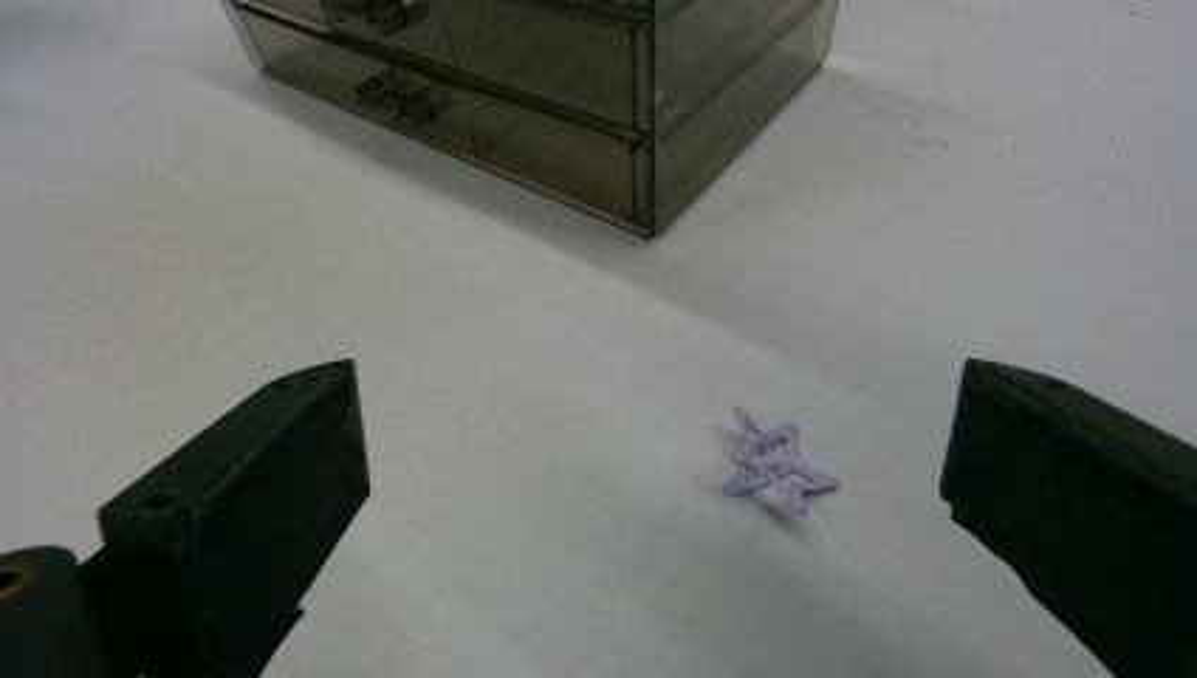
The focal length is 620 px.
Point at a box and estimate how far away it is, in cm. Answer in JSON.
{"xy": [599, 97], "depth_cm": 17.3}
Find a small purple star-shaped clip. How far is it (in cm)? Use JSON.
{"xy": [783, 473], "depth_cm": 14.4}
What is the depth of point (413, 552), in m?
0.140
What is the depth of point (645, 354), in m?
0.171
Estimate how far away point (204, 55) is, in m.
0.319
